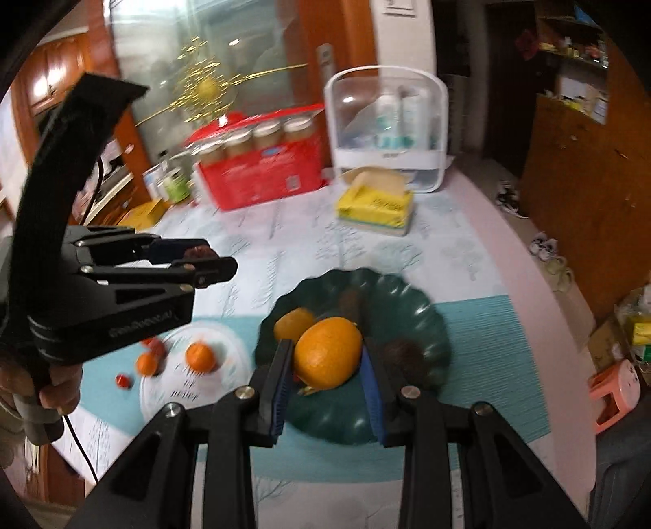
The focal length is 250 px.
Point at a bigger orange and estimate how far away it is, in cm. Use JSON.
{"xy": [328, 349], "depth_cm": 10.7}
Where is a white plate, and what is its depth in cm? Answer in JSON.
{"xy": [188, 388], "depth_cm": 28.6}
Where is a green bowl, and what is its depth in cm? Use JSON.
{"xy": [396, 309], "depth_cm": 32.3}
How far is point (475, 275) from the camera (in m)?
0.35
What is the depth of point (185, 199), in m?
0.67
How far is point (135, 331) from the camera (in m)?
0.07
